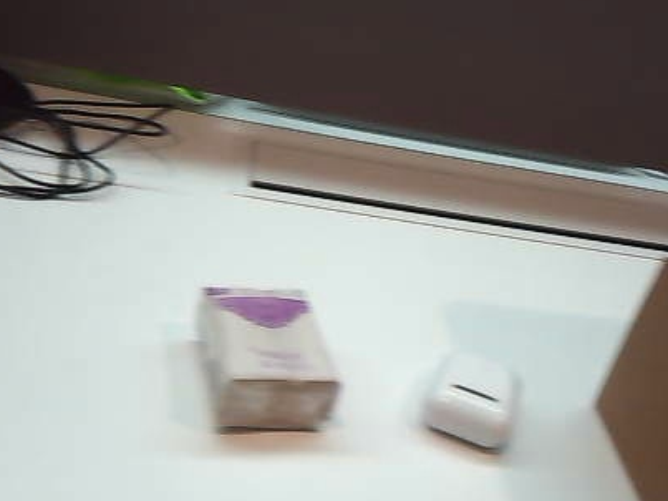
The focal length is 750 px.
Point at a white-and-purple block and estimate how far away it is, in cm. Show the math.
Location: (264, 355)
Endpoints: (201, 359), (330, 359)
Apparent size = 330 - 201 = 129 px
Actual size: about 5.7 cm
Distance from the camera = focal length * actual size / apparent size = 750 * 5.7 / 129 = 33.1 cm
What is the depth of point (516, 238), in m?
0.554
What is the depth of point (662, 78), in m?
0.656
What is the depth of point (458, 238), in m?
0.532
